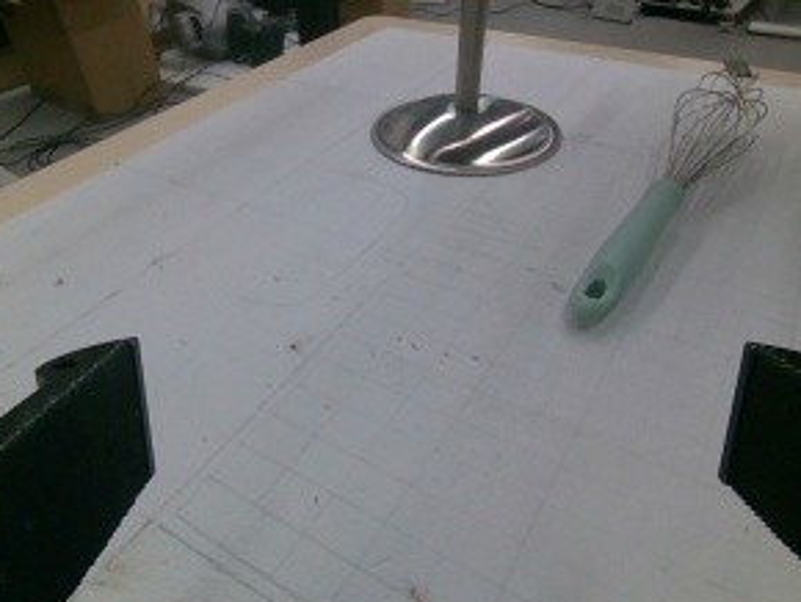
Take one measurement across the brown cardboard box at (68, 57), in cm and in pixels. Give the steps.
True span: about 45.5 cm
Opposite edges: (20, 57), (153, 57)
Apparent span = 153 - 20 = 133 px
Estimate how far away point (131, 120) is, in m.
1.979
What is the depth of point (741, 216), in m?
0.382
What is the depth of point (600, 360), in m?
0.289
